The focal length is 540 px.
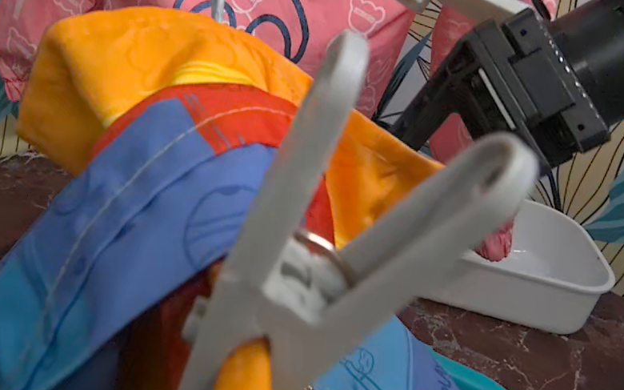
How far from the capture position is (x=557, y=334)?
610mm

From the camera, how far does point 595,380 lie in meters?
0.57

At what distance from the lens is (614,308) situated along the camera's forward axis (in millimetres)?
677

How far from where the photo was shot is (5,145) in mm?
679

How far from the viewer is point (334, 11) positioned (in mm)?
450

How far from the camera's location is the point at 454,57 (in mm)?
252

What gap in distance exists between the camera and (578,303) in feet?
1.90
